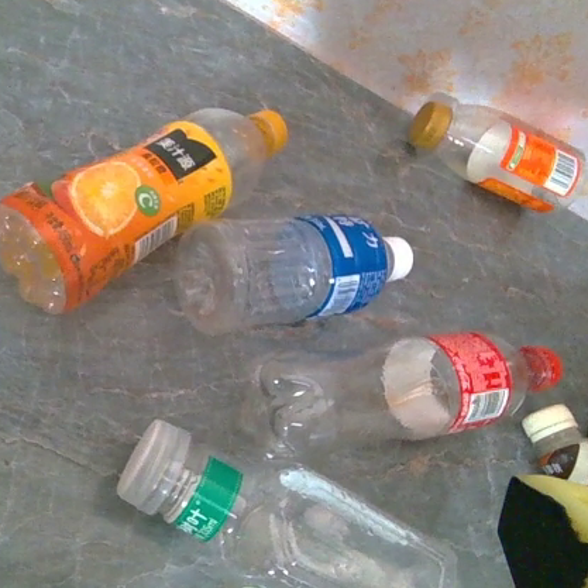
Which half of the photo would a careless crop have to discard to lose the red cap seen at 543,368, right or left? right
Which horizontal direction in the camera image points from the white cap seen at 401,258 toward the yellow cap seen at 271,130: left or right? left
Facing the camera, which way do I nudge the white cap seen at 401,258 so it gets nearer the red cap seen at 543,368, my right or left? left
